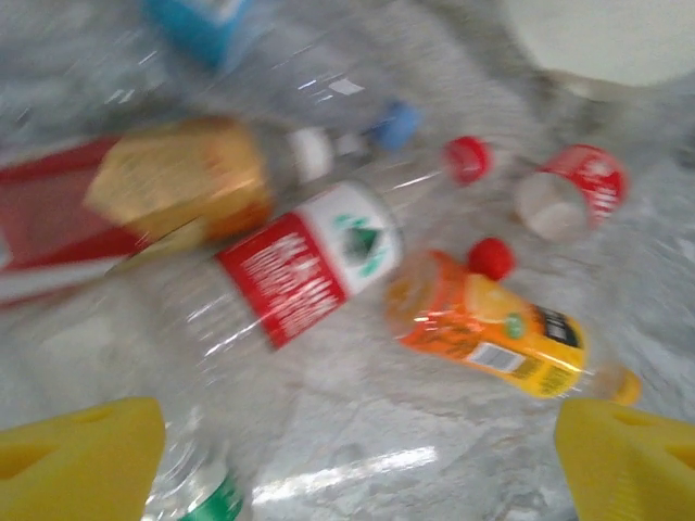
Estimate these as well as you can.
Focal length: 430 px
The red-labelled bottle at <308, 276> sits 0.22 m from the camera.
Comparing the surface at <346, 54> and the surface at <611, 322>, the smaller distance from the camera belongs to the surface at <346, 54>.
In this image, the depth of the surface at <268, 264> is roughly 0.21 m.
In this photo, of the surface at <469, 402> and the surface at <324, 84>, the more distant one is the surface at <469, 402>.
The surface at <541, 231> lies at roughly 0.33 m from the camera.
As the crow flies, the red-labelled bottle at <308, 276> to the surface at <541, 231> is 0.21 m.
